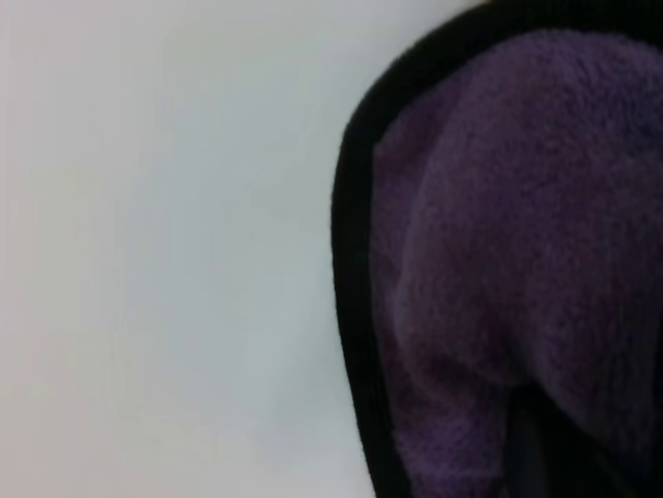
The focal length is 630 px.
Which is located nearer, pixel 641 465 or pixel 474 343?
pixel 641 465

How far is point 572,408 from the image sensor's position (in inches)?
4.60

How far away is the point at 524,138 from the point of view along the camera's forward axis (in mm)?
126

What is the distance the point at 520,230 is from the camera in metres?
0.125

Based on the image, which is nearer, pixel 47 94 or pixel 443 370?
pixel 443 370

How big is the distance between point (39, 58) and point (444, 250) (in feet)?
0.380

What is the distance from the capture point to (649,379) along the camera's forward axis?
0.112 metres

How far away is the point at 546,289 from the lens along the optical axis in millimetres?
120

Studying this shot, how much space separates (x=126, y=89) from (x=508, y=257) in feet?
0.336

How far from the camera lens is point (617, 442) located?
115 millimetres

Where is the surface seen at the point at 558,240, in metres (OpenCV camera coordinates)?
(0.044, -0.003, 0.120)

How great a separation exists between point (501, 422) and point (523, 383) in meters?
0.011

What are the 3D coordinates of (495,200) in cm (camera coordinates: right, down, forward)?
(3.4, -1.1, 12.8)

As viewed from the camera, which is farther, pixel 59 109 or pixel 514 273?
pixel 59 109

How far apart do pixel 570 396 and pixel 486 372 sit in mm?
19

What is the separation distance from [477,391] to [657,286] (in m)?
0.042

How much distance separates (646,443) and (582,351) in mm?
18

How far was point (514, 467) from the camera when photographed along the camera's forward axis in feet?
0.376

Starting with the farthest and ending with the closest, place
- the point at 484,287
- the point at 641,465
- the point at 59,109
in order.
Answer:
the point at 59,109
the point at 484,287
the point at 641,465

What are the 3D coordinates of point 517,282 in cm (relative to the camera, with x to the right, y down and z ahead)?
(3.8, 0.6, 12.5)

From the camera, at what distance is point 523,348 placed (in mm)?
125

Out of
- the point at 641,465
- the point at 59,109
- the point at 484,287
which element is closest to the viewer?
the point at 641,465

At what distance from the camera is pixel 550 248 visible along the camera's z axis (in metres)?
0.121
